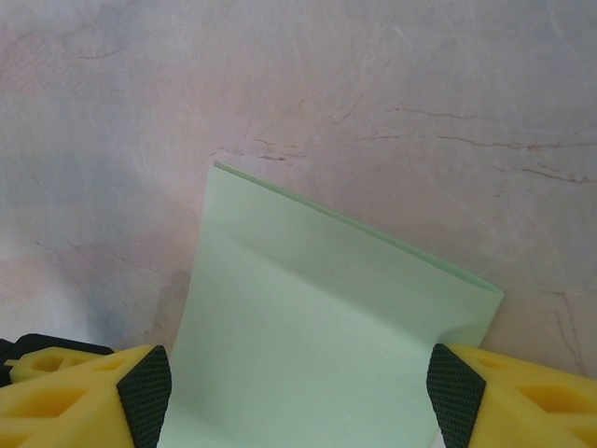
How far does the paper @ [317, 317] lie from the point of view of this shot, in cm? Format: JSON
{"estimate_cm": 11.3}

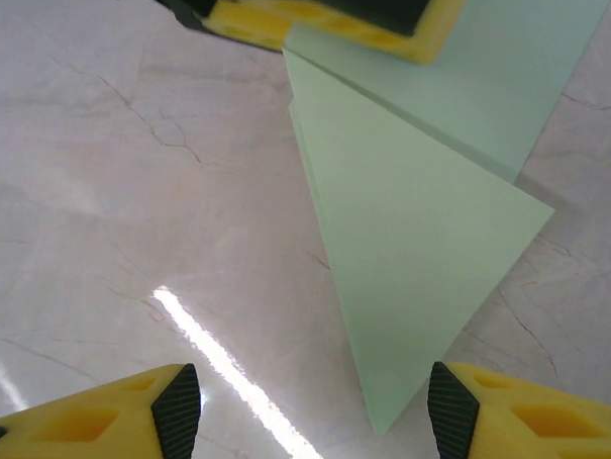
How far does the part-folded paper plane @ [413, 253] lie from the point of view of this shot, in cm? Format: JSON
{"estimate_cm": 14.8}

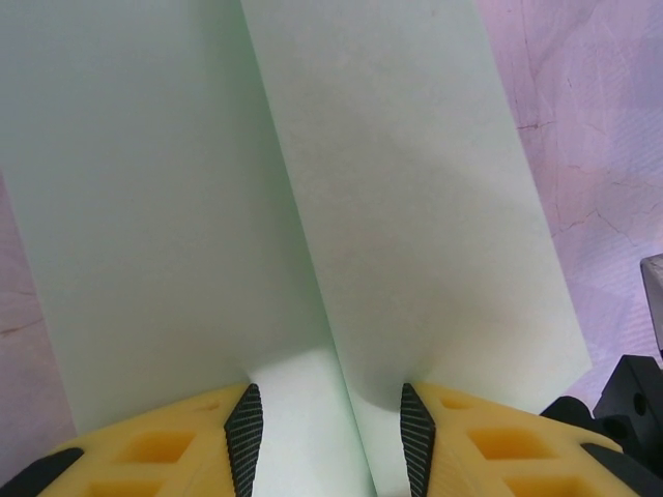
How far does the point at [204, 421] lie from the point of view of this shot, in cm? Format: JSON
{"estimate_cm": 7.1}

